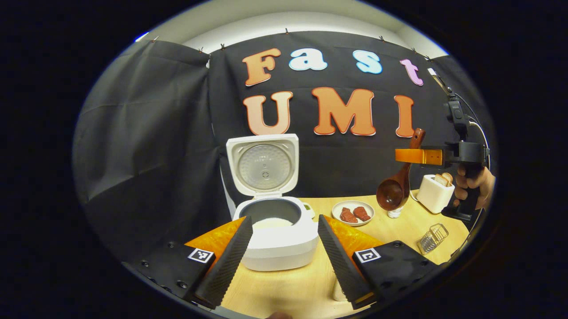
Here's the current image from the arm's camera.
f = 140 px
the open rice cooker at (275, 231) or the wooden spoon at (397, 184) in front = wooden spoon
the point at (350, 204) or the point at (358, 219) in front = point at (358, 219)
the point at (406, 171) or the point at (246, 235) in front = point at (246, 235)
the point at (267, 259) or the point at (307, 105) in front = point at (267, 259)
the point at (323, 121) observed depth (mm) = 743
